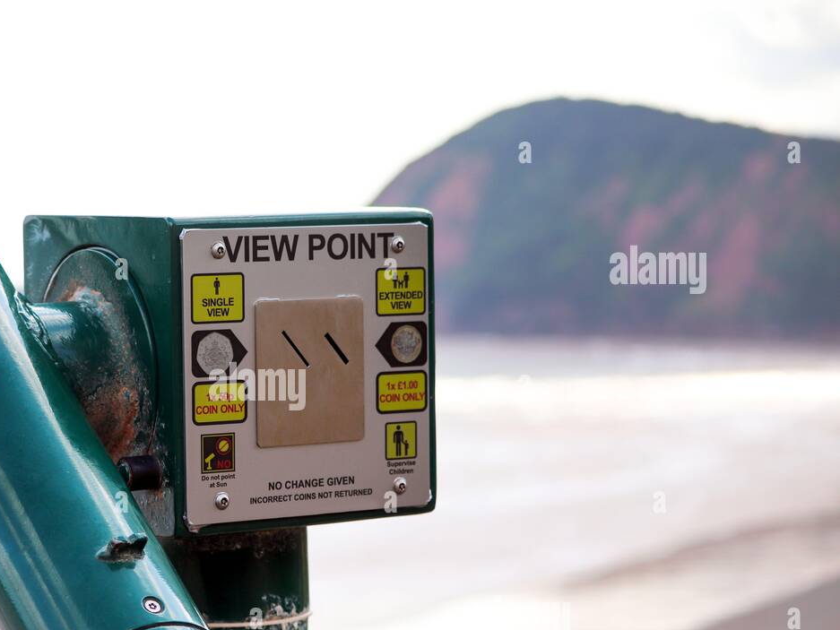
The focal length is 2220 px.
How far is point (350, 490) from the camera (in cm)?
134.4
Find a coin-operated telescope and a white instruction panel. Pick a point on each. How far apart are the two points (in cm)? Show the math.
Coin-operated telescope: pixel (121, 409), depth ≈ 132.5 cm
White instruction panel: pixel (307, 372), depth ≈ 132.0 cm
Difference across the image ≈ 11.3 cm
Depth difference = 132.5 - 132.0 = 0.5 cm
Total distance = √(difference across the image² + depth difference²) = √(11.3² + 0.5²) = 11.3 cm
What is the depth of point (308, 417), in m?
1.33
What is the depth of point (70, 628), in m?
1.10
